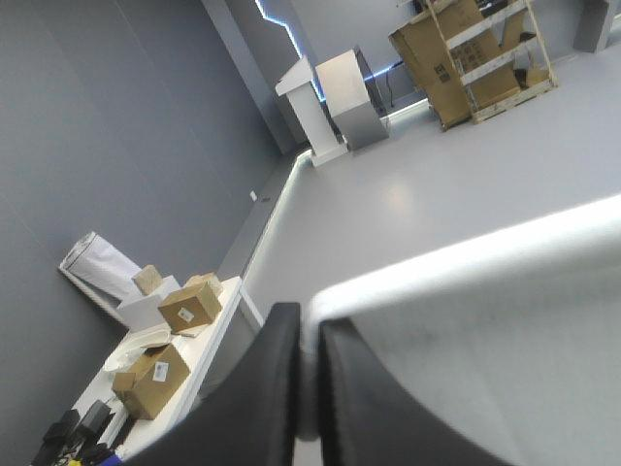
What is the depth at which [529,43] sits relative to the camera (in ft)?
15.92

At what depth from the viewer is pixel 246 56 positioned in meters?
6.45

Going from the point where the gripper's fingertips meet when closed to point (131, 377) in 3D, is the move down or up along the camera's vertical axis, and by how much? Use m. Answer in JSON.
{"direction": "down", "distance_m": 0.534}

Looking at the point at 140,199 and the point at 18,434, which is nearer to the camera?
the point at 18,434

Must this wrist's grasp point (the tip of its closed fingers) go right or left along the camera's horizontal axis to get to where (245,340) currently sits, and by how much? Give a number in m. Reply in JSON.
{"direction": "left", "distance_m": 0.310}

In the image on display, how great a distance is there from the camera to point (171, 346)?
171.1 centimetres

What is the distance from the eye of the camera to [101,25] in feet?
11.80

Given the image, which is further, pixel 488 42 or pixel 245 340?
pixel 488 42

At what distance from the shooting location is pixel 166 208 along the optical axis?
357.2cm

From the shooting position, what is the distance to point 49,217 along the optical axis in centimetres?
247.0

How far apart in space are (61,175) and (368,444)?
9.614 ft

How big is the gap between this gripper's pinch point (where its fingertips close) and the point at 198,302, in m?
1.99

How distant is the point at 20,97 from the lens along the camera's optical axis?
2569mm

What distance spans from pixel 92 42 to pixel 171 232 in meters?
1.45

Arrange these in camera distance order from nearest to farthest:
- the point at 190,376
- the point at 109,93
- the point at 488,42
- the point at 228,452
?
the point at 228,452 < the point at 190,376 < the point at 109,93 < the point at 488,42

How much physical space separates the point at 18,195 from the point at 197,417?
8.704 ft

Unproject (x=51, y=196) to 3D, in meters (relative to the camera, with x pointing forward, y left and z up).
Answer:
(2.537, 1.336, 0.065)

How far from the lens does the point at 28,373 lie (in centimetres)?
205.9

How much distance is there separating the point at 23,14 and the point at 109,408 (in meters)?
2.35

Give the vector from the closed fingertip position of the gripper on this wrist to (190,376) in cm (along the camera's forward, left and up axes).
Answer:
(163.1, 42.3, -57.6)

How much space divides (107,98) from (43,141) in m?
0.83

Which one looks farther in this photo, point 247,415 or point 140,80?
point 140,80

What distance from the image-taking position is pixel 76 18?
10.898ft

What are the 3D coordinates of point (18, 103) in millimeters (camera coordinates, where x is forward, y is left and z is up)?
(2547, 1512, 555)

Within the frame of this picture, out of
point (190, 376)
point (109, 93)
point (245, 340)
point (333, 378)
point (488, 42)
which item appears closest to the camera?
point (333, 378)

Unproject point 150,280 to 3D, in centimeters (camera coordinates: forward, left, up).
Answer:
(232.7, 75.3, -34.4)

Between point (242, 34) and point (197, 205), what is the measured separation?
324.9 centimetres
